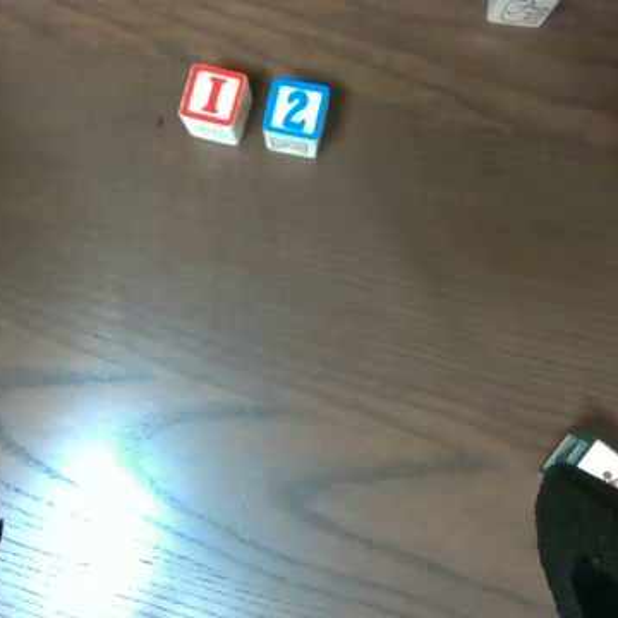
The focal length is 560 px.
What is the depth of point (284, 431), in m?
0.309
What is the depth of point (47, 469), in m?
0.319
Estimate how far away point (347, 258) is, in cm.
31.0
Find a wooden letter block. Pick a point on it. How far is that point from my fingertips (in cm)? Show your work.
Where the fingertips would meet: pixel (256, 511), depth ≈ 9.5 cm
Wooden letter block: pixel (294, 117), depth ≈ 28.6 cm
Ahead = object depth - fingertip depth = 28.6 - 9.5 = 19.1 cm
Right of the fingertips ≈ 1.9 cm
Down from the fingertips ≈ -13.2 cm
Total distance = √(ahead² + right² + down²) = √(19.1² + 1.9² + (-13.2)²) = 23.3 cm
